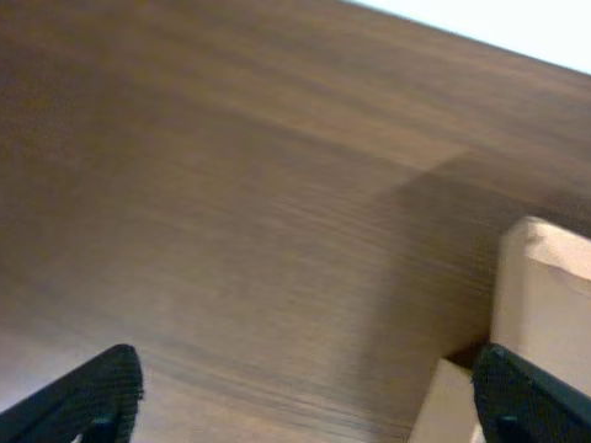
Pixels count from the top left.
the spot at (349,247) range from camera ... 39.1cm.
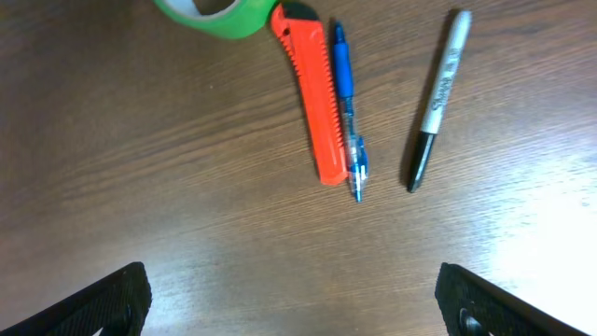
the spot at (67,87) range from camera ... 30.7cm.
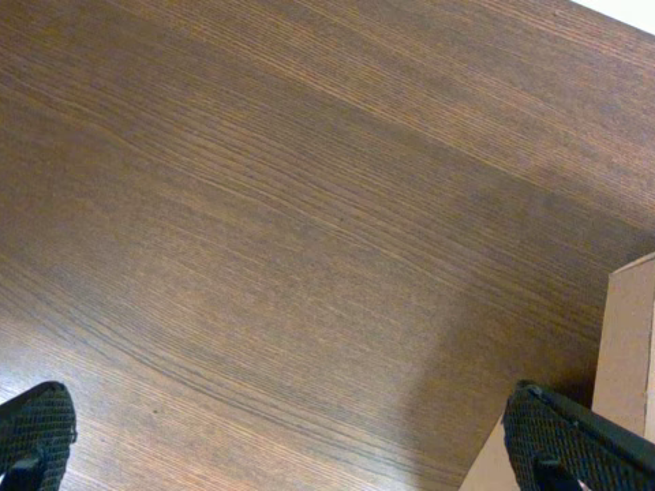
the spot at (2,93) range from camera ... 34.6cm.
